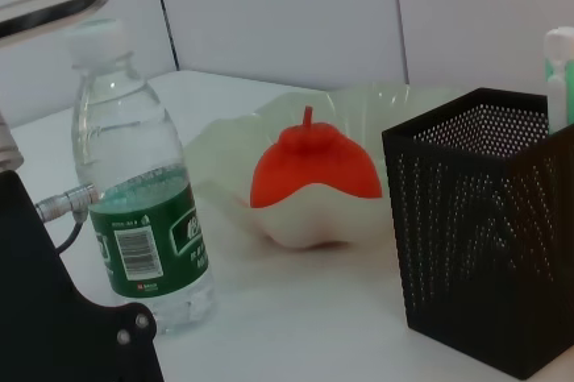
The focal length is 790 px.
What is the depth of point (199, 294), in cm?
45.8
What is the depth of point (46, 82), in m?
0.984
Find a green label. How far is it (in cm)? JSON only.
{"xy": [152, 248], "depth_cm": 43.4}
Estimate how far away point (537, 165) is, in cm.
33.2
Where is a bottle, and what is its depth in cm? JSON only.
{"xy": [125, 142], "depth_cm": 42.3}
